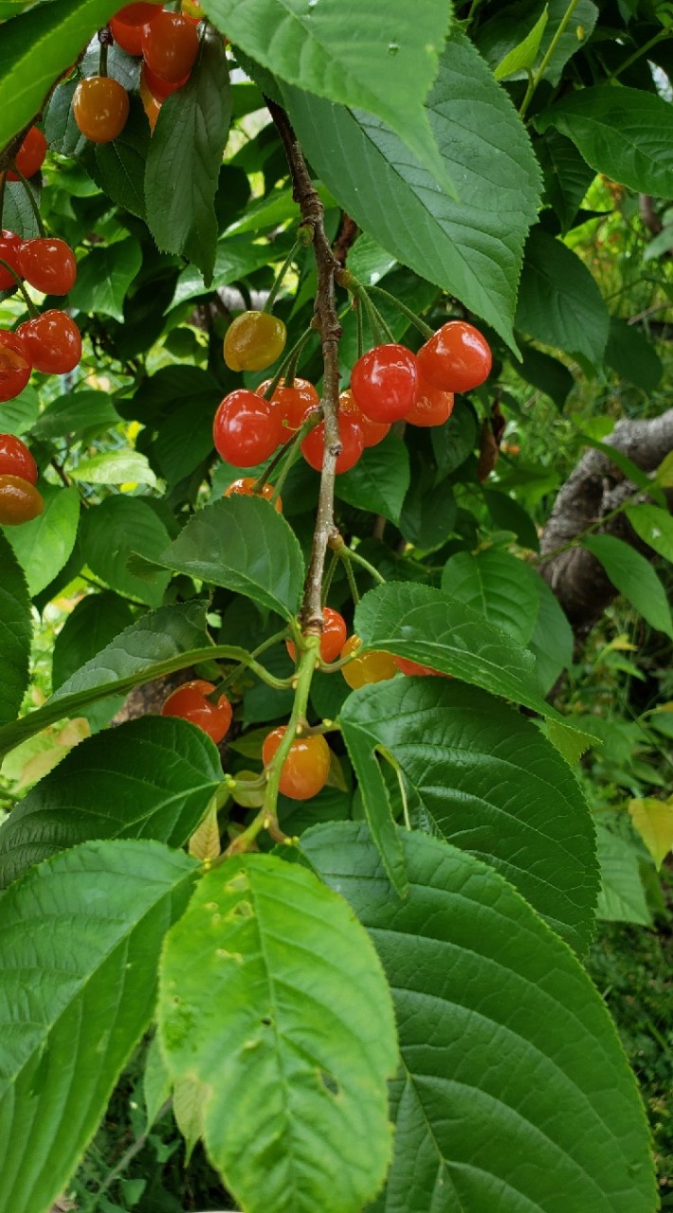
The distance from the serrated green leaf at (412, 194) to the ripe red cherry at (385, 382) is 2.2 in.
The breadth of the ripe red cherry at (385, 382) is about 0.7 in.
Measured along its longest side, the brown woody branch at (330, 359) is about 5.5 in.
